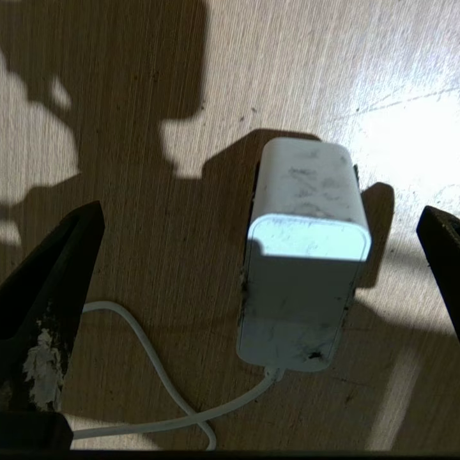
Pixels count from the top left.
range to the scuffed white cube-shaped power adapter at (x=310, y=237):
10 centimetres
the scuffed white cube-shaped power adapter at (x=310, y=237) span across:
3 centimetres
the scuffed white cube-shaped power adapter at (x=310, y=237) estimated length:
7 centimetres
